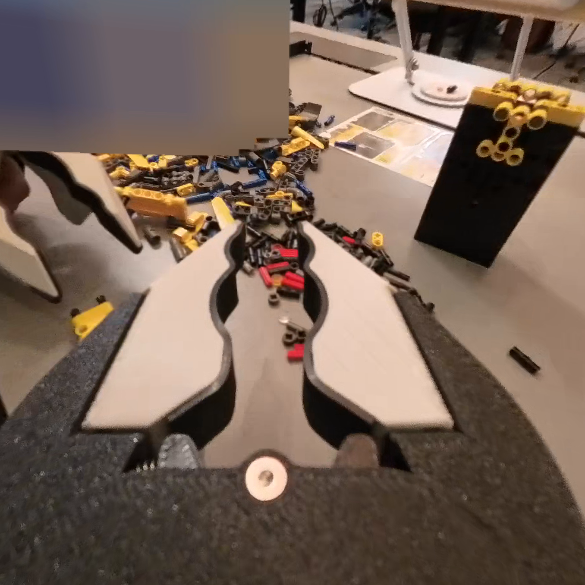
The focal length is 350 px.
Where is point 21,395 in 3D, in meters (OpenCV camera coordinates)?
(-0.141, 0.052, 0.179)

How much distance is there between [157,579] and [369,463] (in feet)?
0.111

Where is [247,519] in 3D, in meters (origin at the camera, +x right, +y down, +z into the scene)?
(-0.006, 0.031, 0.051)

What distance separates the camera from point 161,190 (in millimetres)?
299

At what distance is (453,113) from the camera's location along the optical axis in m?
0.433

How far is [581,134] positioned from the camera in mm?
420

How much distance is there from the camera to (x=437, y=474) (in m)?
0.061

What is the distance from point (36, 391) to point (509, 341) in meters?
0.235

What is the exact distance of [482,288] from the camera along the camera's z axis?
0.247 m

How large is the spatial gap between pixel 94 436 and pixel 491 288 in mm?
253

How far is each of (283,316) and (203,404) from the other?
0.501ft

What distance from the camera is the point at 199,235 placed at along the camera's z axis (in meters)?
0.261

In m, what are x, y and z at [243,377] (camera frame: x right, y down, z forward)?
(-0.028, 0.044, 0.194)

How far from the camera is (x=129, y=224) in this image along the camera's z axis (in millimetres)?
203

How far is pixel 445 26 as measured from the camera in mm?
1736

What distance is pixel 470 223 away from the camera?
0.798 ft
